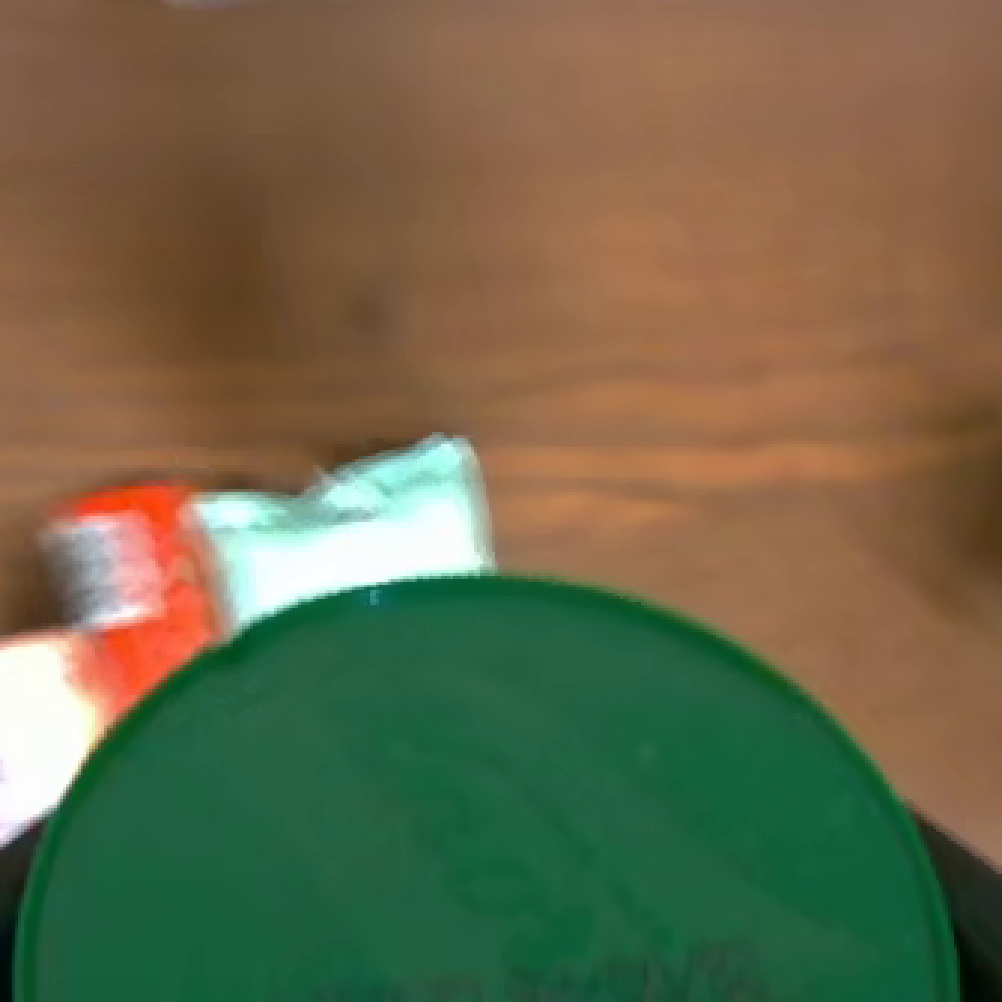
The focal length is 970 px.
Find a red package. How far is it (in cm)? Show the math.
Pixel: (117, 538)
Edges: (70, 615), (198, 575)
Apparent size = √((198 - 70)² + (615 - 575)²) = 134 px
Real size ≈ 3.8 cm
Depth = focal length × real size / apparent size = 970 × 3.8 / 134 = 27.5 cm
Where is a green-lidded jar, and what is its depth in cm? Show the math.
Pixel: (475, 812)
Edges: (64, 805), (899, 805)
Apparent size = 899 - 64 = 835 px
Real size ≈ 6.0 cm
Depth = focal length × real size / apparent size = 970 × 6.0 / 835 = 7.0 cm
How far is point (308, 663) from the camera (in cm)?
7.4
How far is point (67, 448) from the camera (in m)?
0.294
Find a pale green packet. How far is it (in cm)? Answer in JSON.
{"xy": [383, 526], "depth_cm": 29.4}
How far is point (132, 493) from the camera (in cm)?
29.5
